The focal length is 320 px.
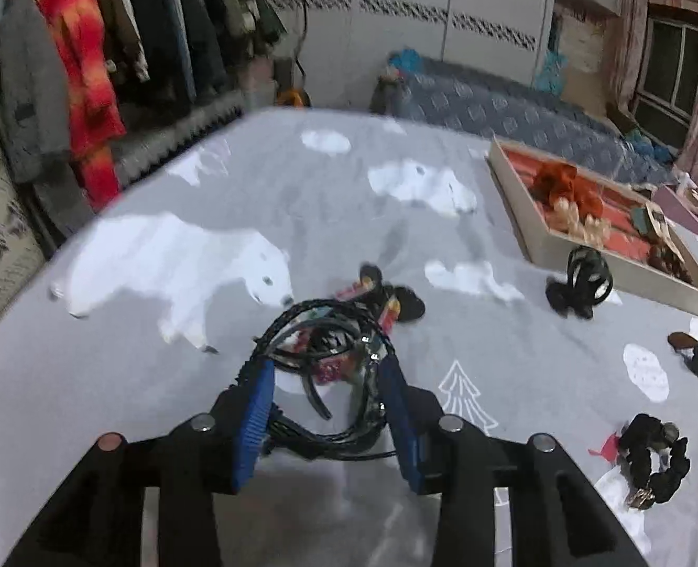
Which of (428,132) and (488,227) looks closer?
(488,227)

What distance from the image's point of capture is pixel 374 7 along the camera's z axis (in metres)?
2.307

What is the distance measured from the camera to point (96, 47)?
55.0 centimetres

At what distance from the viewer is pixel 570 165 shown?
289mm

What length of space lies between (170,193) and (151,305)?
5.28 inches

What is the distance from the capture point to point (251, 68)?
207.3 centimetres

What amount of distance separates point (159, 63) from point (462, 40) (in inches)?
112.79

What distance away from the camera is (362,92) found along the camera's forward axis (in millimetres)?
2969

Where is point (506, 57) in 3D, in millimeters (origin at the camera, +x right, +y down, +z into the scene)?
(1683, -2292, 2417)

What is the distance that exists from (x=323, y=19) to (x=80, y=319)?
3.522 m

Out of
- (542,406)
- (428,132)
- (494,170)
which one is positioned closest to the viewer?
(542,406)

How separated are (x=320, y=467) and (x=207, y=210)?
213mm

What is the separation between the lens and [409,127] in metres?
0.445

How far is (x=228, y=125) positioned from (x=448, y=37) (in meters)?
2.333

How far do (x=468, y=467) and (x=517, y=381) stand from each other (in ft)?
0.405

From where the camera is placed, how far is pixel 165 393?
134 mm

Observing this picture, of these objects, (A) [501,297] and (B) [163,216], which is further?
(B) [163,216]

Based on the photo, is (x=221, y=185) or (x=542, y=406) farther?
(x=221, y=185)

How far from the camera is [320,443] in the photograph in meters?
0.123

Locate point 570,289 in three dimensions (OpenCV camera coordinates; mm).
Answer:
(169, 5, 204)

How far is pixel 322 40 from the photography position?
2.599 m

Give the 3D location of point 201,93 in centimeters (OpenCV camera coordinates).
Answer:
(-77.8, -102.8, 138.6)

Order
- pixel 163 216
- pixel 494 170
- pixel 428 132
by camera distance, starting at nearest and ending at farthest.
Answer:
pixel 163 216 → pixel 494 170 → pixel 428 132
